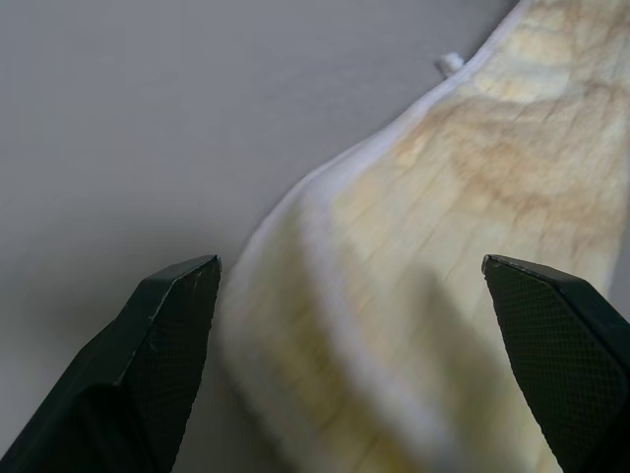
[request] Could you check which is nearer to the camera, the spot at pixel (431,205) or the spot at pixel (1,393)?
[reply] The spot at pixel (1,393)
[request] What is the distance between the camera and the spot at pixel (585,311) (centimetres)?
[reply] 6.7 centimeters
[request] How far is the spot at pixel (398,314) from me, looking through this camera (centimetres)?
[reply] 11.3 centimeters
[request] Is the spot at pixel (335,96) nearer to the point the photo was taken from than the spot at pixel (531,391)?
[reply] Nope
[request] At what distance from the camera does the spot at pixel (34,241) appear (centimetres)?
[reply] 12.0 centimeters
